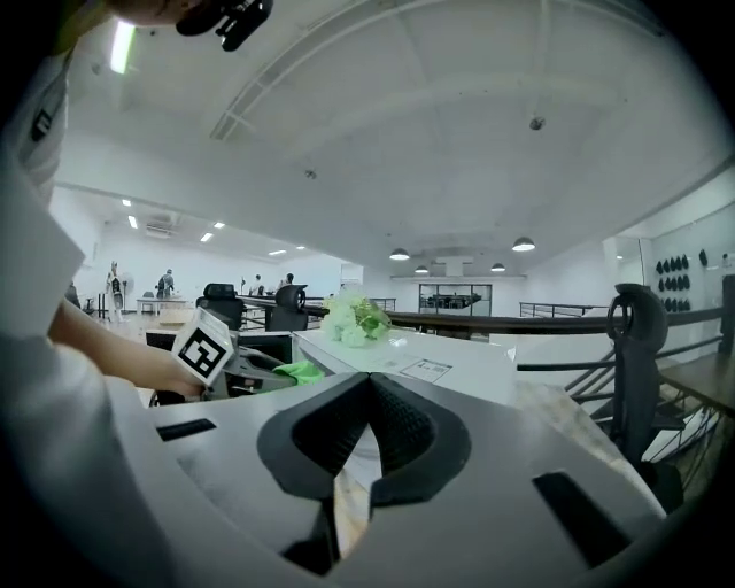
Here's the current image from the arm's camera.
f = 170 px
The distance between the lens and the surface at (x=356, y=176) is 3.22 m.
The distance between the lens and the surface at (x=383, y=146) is 2.48 m.
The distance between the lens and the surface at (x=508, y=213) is 3.48 m.
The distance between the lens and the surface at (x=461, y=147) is 2.23 m.
